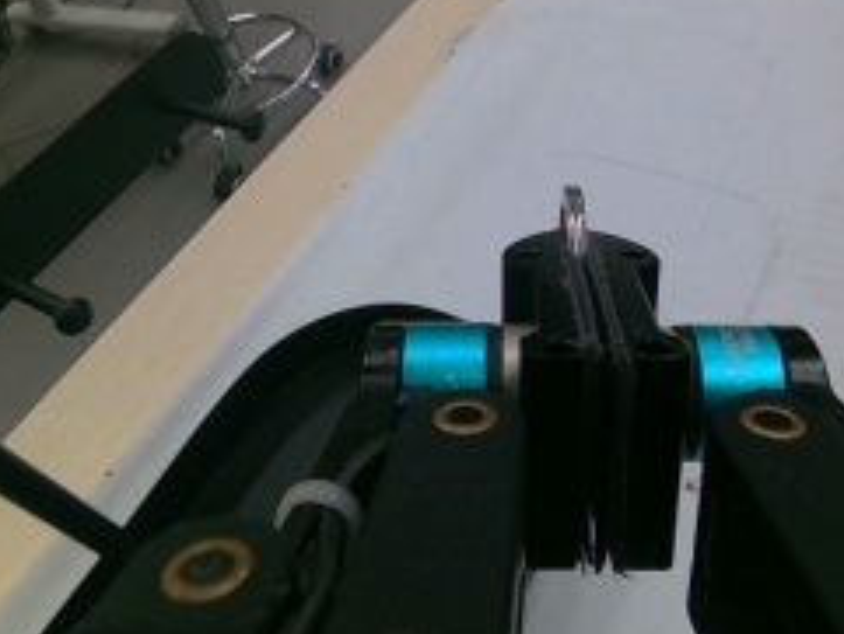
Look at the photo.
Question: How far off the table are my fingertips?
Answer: I'd estimate 0.223 m.

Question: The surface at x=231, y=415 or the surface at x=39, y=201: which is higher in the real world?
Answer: It's the surface at x=39, y=201.

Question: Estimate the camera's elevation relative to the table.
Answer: It's 0.316 m up.

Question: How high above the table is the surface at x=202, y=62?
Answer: Its height is 0.185 m.

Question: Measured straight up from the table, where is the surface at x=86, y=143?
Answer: Its height is 0.190 m.

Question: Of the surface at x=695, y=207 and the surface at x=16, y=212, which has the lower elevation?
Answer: It's the surface at x=695, y=207.

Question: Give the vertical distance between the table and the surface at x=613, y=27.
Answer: It's 0.000 m up.

